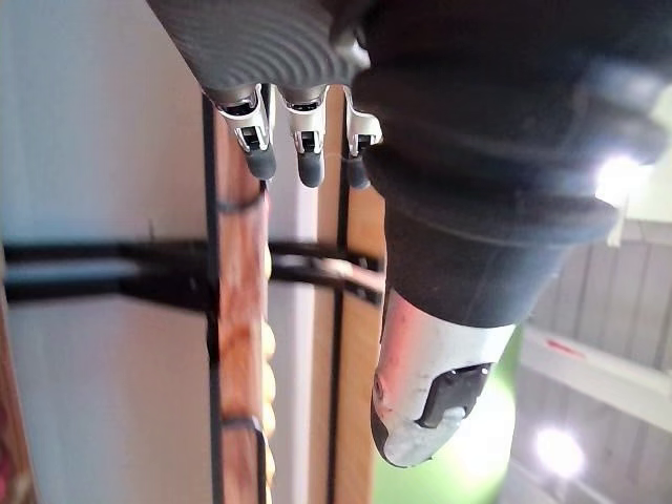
Find the distance between the point at <513, 273> and the camera. A rough figure will do.
Somewhere near 75 mm.
Given the point at <400, 371> and the point at <610, 46>, return the one farther from the camera.
The point at <400, 371>, it's more distant.
I'd like to know the distance between the point at <595, 218> and the point at <443, 378>. A rough figure will do.
About 57 mm.
For the log: distance between the point at <400, 371> and the point at <513, 273>? A rough figure will do.
Best guess: 46 mm.
Let me check the distance from the point at <384, 375> to the point at <610, 46>. A rough figure will do.
Best guess: 96 mm.
In this picture, how far from the camera is the point at <595, 218>? A rough figure will do.
63 mm or so.
